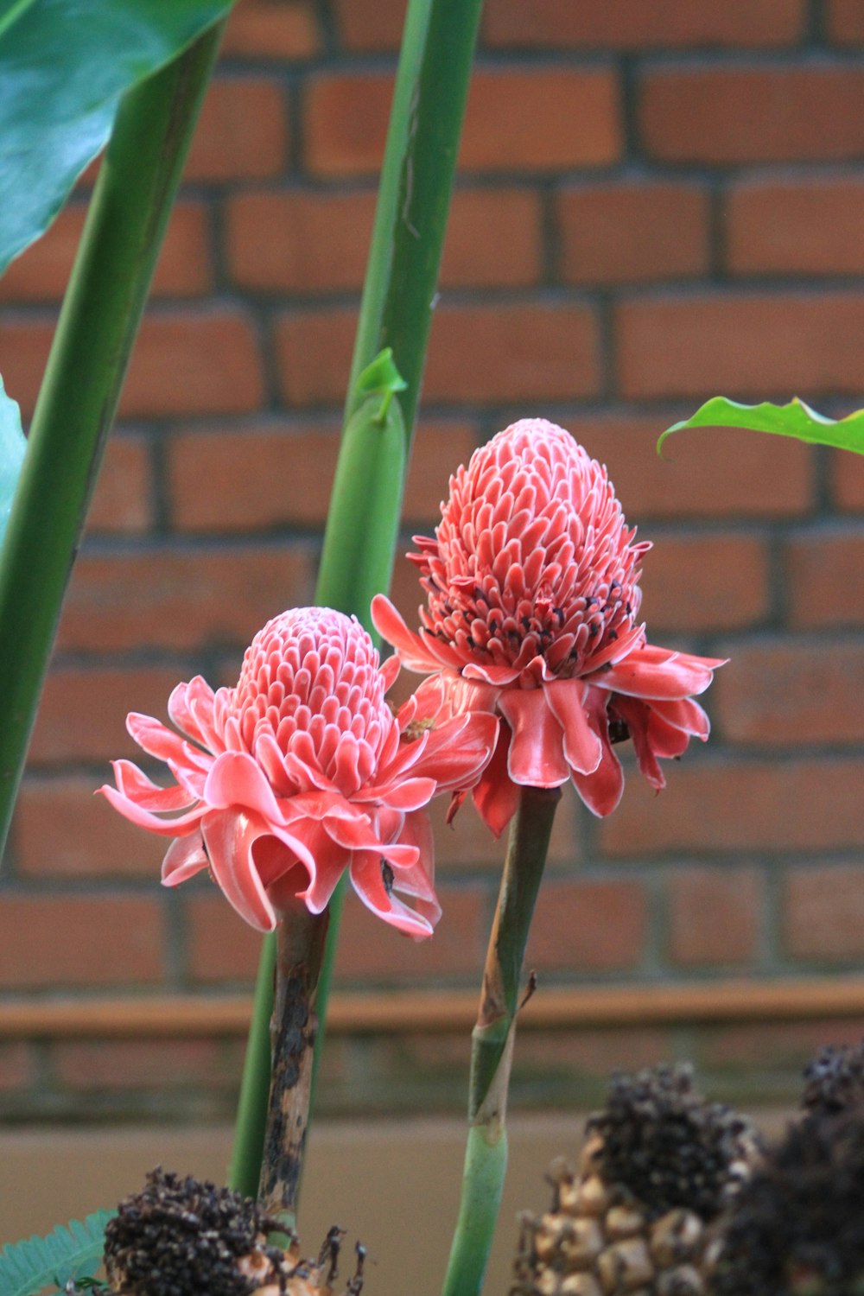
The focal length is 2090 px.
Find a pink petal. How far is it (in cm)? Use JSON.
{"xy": [658, 674], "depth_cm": 83.7}
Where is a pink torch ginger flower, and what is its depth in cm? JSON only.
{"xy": [547, 625], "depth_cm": 83.6}
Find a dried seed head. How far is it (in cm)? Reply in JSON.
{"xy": [669, 1142], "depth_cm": 71.7}
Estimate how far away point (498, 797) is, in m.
0.85
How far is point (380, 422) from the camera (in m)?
0.93
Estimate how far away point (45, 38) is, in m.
0.88
